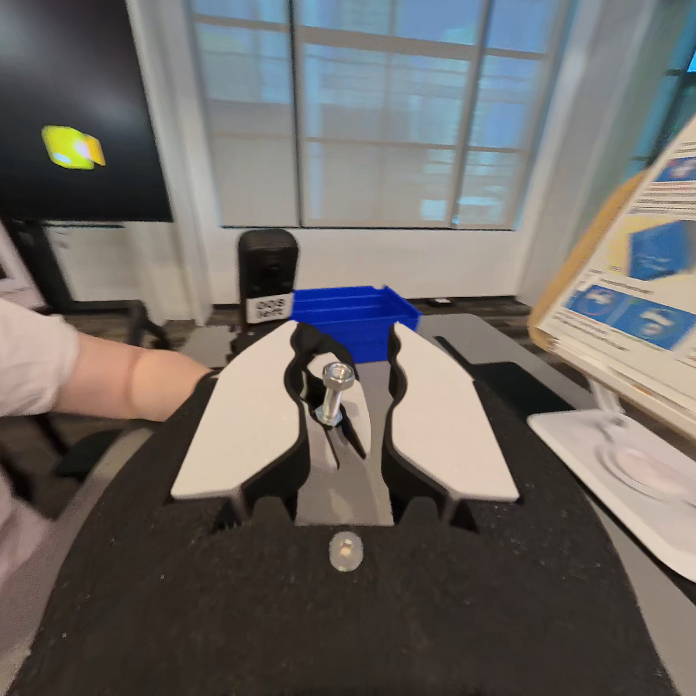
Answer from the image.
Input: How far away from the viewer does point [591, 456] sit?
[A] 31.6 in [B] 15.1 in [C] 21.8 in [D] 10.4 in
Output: [B] 15.1 in
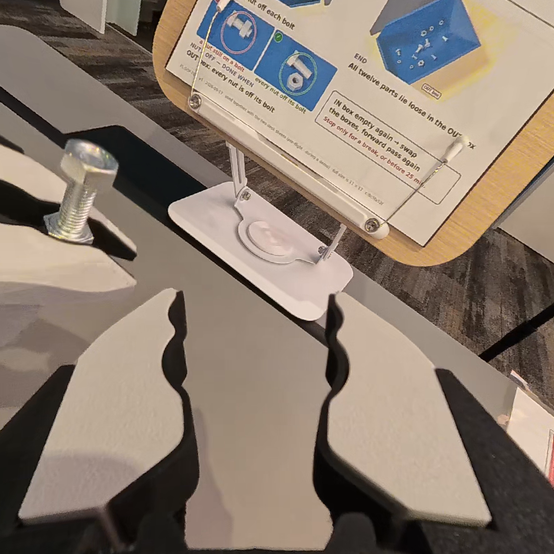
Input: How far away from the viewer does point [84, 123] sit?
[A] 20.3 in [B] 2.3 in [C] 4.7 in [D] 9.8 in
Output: [A] 20.3 in
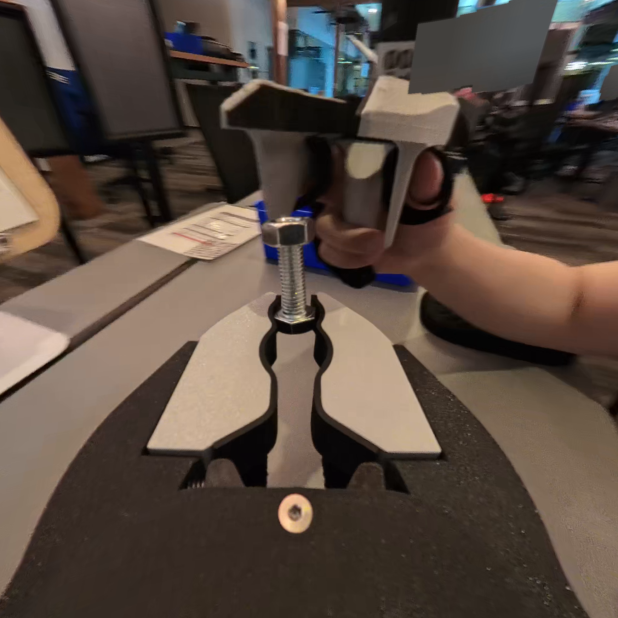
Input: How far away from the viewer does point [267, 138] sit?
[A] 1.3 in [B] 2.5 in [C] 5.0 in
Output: [C] 5.0 in
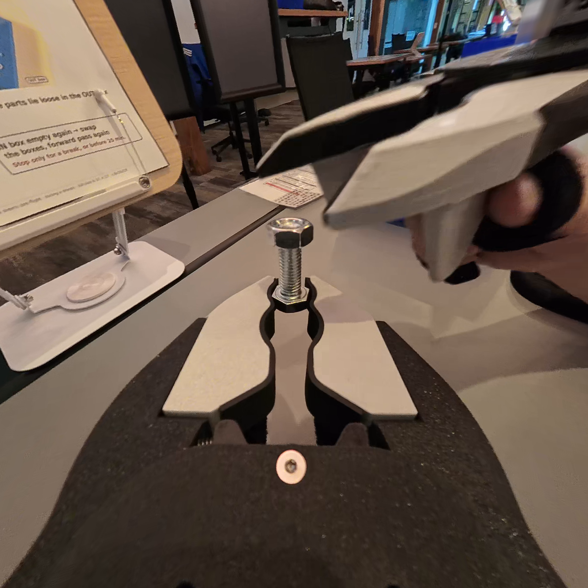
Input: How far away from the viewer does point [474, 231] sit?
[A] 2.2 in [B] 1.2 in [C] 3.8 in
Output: [C] 3.8 in
